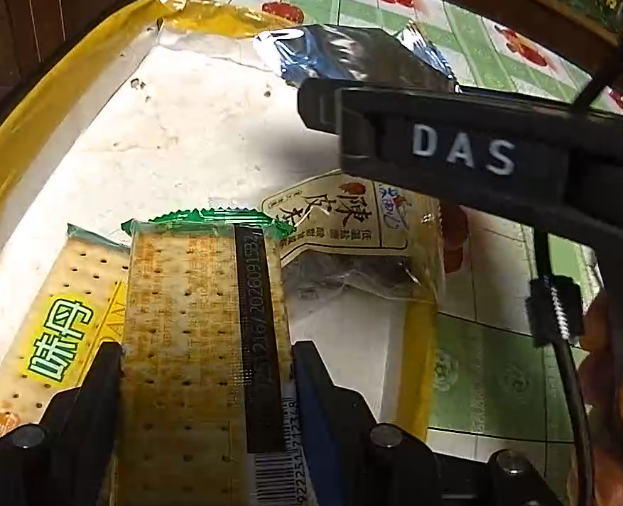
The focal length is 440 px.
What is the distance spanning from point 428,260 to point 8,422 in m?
0.166

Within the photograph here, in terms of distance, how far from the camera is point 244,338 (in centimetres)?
11.5

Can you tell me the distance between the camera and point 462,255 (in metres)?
0.238

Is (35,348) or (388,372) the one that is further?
(388,372)

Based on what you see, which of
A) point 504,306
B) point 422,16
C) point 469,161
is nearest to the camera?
point 469,161

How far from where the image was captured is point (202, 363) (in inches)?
4.24

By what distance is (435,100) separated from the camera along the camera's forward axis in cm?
7.7

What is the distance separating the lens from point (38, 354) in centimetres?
12.6

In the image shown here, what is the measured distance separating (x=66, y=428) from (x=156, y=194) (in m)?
0.149

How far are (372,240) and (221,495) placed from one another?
0.108 metres

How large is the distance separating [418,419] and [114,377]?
10.2cm

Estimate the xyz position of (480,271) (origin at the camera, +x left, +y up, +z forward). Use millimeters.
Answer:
(-96, -11, 235)

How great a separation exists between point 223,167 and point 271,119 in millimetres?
55

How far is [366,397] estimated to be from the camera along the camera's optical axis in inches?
6.80

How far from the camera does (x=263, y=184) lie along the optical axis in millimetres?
226

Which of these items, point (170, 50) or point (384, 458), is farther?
point (170, 50)

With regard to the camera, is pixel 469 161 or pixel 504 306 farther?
pixel 504 306

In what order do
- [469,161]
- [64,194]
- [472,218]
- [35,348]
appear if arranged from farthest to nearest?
[472,218] → [64,194] → [35,348] → [469,161]

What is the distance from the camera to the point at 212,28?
0.869 ft

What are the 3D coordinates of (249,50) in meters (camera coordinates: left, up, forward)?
(0.037, 0.140, 0.277)

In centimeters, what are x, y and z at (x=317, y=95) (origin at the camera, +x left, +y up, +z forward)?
(-0.4, 5.3, 14.2)

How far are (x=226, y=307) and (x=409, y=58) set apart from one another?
0.410ft

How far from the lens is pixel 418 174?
87 millimetres
